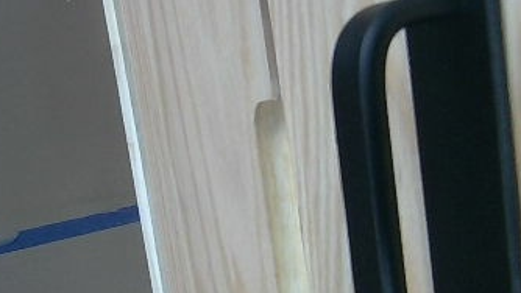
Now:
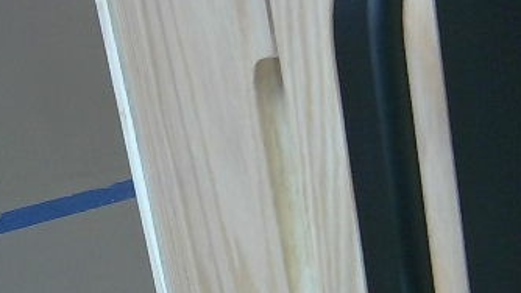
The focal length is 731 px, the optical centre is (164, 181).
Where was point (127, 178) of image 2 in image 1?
[132, 203]
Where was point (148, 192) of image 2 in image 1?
[152, 215]
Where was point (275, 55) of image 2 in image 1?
[274, 99]
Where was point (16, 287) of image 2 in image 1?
out of view
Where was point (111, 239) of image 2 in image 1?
[116, 258]
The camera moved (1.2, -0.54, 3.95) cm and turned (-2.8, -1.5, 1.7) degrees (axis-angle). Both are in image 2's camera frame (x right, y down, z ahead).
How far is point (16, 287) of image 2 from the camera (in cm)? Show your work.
In image 1: out of view, so can't triangulate
Depth ≈ 36.0 cm
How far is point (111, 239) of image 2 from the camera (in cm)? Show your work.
In image 1: (116, 258)
Lens distortion: small
Without the rotation = (116, 258) rotated by (2.8, 1.5, -1.7) degrees = (137, 223)
Disparity in x = 137 - 111 = 26 px
Pixels from centre = 137 - 164 = -27 px
Depth = (focal length * move right - pixels from centre * move ahead) / disparity = (731 * 1.2 - (-27) * 3.95) / 26 = (877.2 - (-106.65)) / 26 = 983.85 / 26 = 37.8 cm
